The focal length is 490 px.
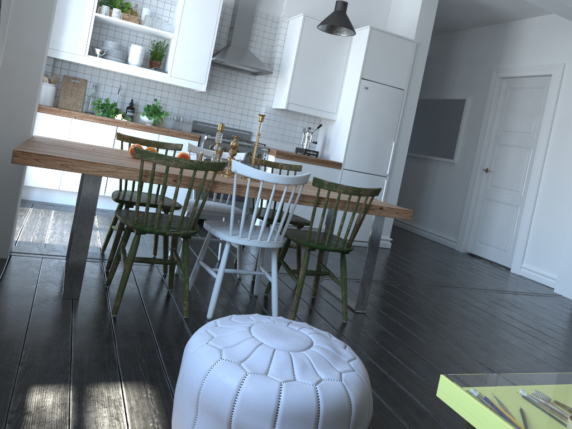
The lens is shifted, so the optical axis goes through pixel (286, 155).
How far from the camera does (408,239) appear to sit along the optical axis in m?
6.66

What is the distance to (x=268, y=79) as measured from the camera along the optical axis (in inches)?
223

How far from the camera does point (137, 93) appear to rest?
5.20m

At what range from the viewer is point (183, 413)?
1393 mm

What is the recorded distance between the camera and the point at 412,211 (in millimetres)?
3060

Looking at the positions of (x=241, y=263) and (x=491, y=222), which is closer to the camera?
(x=241, y=263)

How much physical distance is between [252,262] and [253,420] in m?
2.63

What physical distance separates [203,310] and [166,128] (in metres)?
2.64

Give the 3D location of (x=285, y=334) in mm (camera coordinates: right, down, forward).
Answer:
(-3, 572, 1576)

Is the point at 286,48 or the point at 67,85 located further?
the point at 286,48

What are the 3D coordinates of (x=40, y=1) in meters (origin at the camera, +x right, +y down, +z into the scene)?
(-1.40, -0.88, 2.80)

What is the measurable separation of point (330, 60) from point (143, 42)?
79.3 inches

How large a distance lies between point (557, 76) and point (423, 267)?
2.75 meters

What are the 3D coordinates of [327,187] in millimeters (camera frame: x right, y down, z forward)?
(232, 176, 2737)

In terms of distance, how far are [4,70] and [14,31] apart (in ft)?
0.75

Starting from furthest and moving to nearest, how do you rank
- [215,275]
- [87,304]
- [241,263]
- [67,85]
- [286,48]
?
[286,48] → [67,85] → [241,263] → [215,275] → [87,304]

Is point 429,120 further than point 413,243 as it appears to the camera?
Yes

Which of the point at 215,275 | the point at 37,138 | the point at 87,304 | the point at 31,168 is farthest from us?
the point at 31,168

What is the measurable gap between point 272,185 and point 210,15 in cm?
275

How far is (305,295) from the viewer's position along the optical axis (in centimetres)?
329

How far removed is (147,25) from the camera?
484 centimetres

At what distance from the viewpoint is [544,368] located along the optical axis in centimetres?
281

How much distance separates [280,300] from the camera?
3107 millimetres
